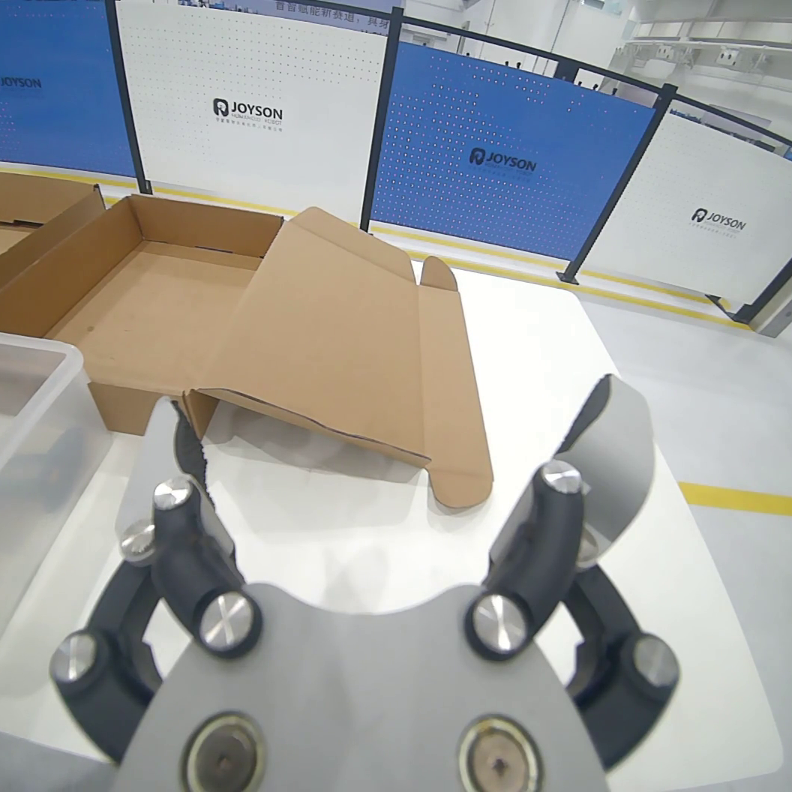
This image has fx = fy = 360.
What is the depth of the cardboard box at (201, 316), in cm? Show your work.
True size ≈ 48.2 cm
Endpoints: (20, 275), (474, 378)
Apparent size = √((474 − 20)² + (378 − 275)²) = 466 px
Distance from the camera = focal length × true size / apparent size = 360 × 48.2 / 466 = 37.2 cm
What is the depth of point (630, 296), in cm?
236.2
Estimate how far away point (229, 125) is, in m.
2.07
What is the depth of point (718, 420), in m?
1.64
